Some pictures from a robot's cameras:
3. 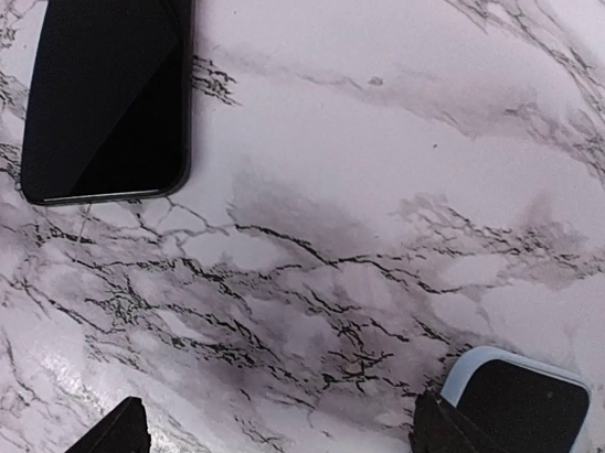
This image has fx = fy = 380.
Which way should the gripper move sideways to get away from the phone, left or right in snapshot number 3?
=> Right.
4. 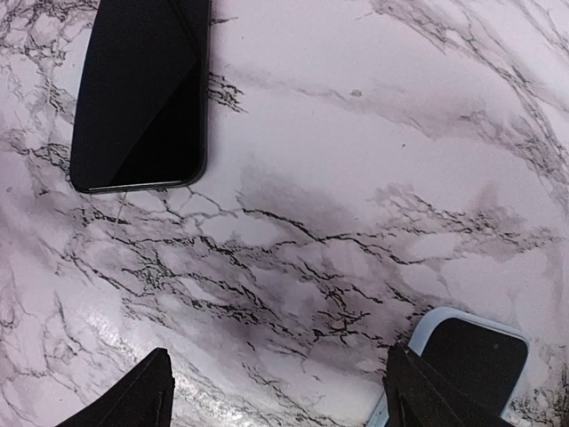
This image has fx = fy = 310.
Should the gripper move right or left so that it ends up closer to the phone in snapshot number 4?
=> Left.
